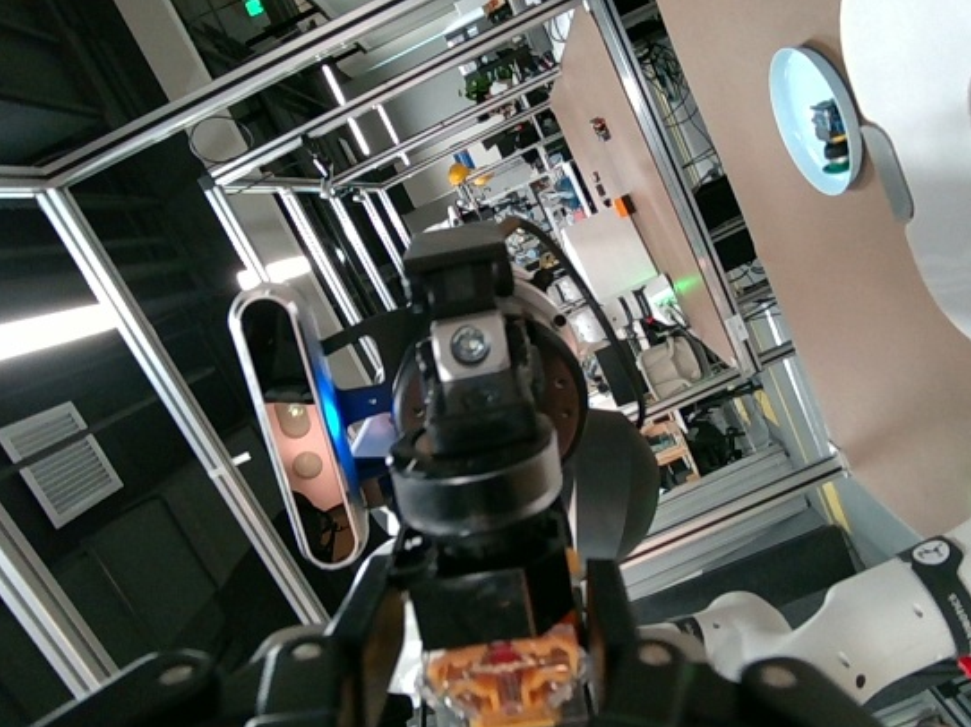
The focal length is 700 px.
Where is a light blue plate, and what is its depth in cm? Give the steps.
Position in the image: (801, 77)
Opposite edges: (793, 49), (841, 191)
Apparent size = sqrt((841 - 793)^2 + (191 - 49)^2) = 150 px
True size ≈ 17.3 cm
Distance = focal length * true size / apparent size = 700 * 17.3 / 150 = 80.7 cm
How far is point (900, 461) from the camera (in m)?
1.092
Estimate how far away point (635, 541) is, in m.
0.354
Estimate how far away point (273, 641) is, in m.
0.121
